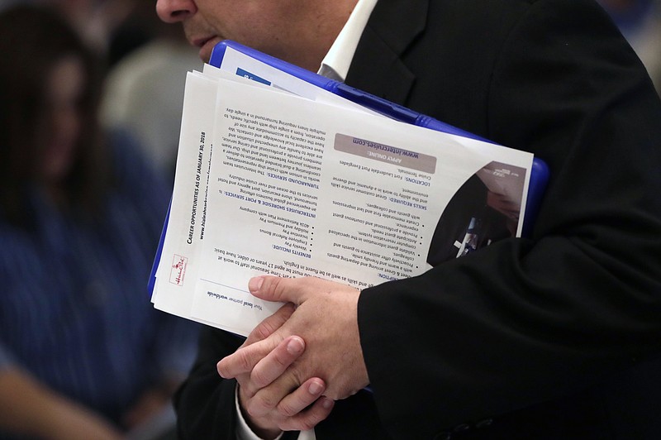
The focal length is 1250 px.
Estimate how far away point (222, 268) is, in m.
1.012
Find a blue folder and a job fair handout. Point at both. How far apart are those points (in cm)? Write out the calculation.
Blue folder: at (385, 109), depth ≈ 97.7 cm
Job fair handout: at (304, 192), depth ≈ 97.9 cm
Difference across the image ≈ 9.0 cm
Depth difference = 97.9 − 97.7 = 0.2 cm
Total distance = √(difference across the image² + depth difference²) = √(9.0² + 0.2²) = 9.0 cm
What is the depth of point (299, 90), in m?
0.993
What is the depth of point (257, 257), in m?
1.004
